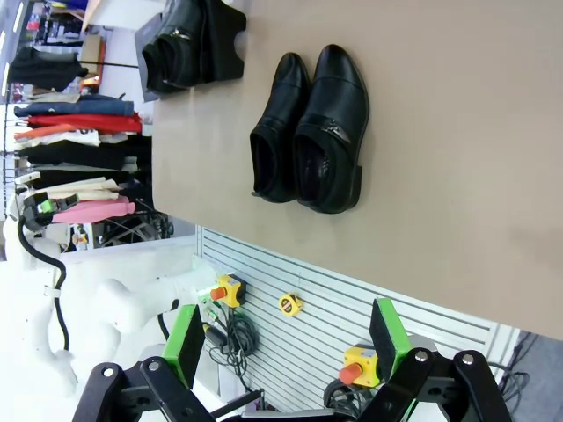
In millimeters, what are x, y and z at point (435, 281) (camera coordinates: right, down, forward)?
(223, 95, 420)

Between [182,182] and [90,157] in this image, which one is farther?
[90,157]

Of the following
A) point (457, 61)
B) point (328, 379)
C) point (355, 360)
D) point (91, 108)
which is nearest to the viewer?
point (457, 61)

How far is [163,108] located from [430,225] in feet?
2.956

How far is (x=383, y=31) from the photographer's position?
0.425 m

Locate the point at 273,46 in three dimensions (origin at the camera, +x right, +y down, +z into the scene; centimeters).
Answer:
(-1.9, -35.1, 59.4)

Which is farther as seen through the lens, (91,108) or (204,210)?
(91,108)

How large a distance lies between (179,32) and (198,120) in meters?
0.279

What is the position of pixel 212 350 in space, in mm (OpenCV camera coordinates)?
(-270, 519, 1140)

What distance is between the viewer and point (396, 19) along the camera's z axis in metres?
0.404

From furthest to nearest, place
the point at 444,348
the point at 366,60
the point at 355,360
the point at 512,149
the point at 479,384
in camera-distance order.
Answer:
the point at 355,360
the point at 444,348
the point at 366,60
the point at 512,149
the point at 479,384

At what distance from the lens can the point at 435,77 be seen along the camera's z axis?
382 millimetres

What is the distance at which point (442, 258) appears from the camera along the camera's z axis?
0.411 meters

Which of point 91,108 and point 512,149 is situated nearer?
point 512,149

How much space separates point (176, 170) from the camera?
933mm

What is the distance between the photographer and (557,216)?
28.7cm

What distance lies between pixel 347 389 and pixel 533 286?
53.4 centimetres

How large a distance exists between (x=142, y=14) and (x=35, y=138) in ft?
8.271

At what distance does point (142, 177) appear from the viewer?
1.941 m

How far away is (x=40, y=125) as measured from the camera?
134.3 cm

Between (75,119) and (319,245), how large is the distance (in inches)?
63.89

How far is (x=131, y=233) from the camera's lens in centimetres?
346.0

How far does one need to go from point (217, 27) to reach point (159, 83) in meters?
0.189
